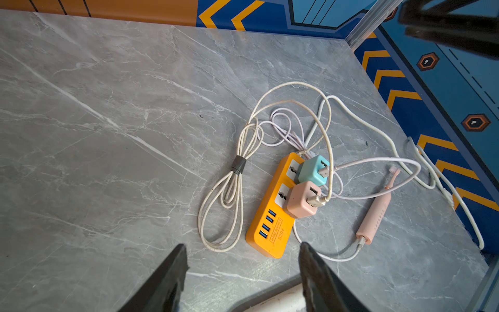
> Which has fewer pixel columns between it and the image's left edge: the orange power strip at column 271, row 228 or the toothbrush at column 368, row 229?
The orange power strip
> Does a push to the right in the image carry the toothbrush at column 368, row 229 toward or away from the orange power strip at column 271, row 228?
Away from
